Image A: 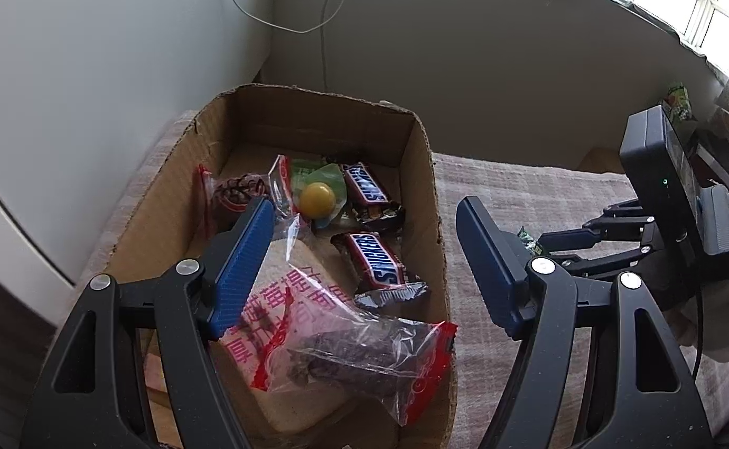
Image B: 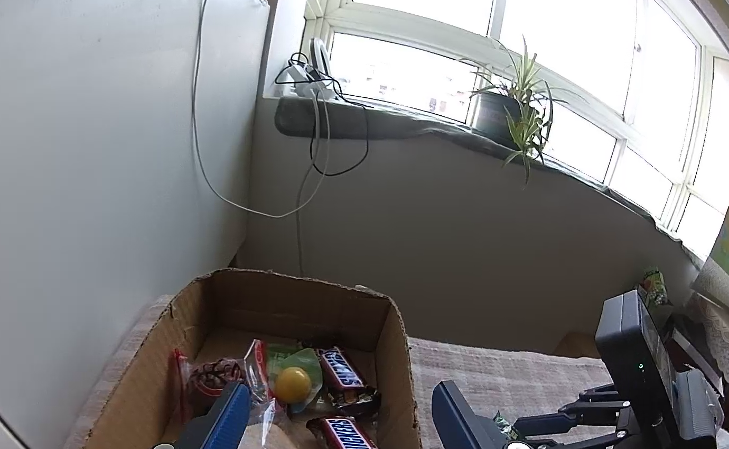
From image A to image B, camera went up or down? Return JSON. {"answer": "up"}
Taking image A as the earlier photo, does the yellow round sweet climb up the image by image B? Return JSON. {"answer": "no"}
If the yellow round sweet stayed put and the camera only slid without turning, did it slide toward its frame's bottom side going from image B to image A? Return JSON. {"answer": "yes"}
